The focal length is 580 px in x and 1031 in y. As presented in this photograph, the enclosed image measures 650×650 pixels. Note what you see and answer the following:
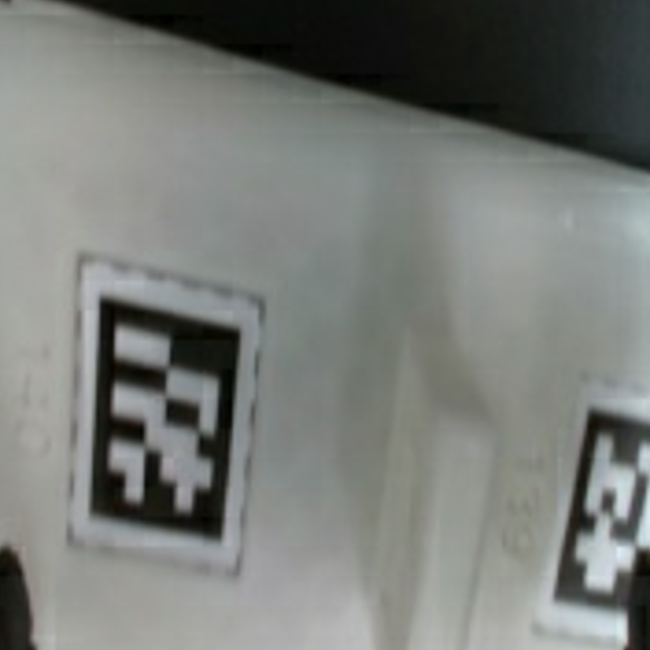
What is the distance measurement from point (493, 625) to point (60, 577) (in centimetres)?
7.1

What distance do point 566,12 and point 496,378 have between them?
0.034 metres

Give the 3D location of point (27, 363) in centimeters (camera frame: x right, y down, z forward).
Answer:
(-4.3, 0.3, 8.3)

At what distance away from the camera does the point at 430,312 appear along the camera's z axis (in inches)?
3.49

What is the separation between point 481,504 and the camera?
0.074 meters

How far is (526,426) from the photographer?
0.095 meters

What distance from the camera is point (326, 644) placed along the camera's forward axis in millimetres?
97

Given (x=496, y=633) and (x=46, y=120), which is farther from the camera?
(x=496, y=633)

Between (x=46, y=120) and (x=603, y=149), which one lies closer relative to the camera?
(x=46, y=120)

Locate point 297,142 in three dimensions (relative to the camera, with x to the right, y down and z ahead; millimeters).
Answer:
(-4, -14, 81)

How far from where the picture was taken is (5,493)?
8.6 cm

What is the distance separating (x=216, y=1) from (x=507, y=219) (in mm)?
47

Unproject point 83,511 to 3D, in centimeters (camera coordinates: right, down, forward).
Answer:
(-3.7, 1.6, 8.8)

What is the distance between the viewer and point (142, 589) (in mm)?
92

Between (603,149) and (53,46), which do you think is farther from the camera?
(603,149)

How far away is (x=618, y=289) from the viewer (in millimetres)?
92

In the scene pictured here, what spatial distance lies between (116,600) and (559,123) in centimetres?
8.3

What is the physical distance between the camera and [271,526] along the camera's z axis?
9.2 cm

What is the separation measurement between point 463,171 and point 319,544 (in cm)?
3.9

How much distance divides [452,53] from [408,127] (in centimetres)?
1.4

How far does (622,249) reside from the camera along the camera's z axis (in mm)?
91
